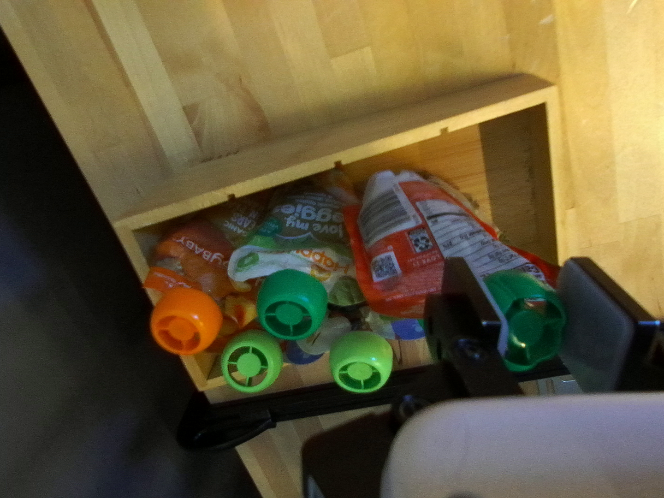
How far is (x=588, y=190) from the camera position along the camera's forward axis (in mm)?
350

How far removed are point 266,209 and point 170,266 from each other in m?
0.07

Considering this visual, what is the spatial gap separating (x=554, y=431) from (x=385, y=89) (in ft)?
0.96

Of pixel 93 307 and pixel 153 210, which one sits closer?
pixel 153 210

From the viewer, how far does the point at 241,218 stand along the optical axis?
0.30 m

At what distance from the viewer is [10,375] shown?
441 mm

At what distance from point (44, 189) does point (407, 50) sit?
0.43 metres

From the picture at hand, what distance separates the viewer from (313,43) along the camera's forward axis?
324 millimetres

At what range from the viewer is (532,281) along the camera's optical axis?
0.15 m

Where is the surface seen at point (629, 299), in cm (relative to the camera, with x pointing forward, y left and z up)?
(13.0, -7.9, -1.4)

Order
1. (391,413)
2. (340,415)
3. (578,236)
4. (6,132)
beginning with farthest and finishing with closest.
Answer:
1. (6,132)
2. (340,415)
3. (578,236)
4. (391,413)

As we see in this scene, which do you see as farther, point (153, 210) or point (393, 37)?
point (393, 37)

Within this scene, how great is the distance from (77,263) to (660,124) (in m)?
0.56

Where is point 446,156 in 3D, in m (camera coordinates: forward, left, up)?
(0.341, -0.080, 0.065)

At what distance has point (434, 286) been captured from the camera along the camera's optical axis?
19.7 cm

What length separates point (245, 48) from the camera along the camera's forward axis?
1.078ft

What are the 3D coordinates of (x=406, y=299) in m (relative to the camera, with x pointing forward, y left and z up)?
(0.199, -0.031, -0.021)

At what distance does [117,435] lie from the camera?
1.765 ft

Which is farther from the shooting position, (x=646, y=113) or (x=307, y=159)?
(x=646, y=113)

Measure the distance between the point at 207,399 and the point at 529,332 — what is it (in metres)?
0.40

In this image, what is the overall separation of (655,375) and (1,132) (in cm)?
58.7

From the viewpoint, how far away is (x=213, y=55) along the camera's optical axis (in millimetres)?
332

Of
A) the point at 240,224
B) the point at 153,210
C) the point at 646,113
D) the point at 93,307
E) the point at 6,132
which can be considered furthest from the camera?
the point at 93,307
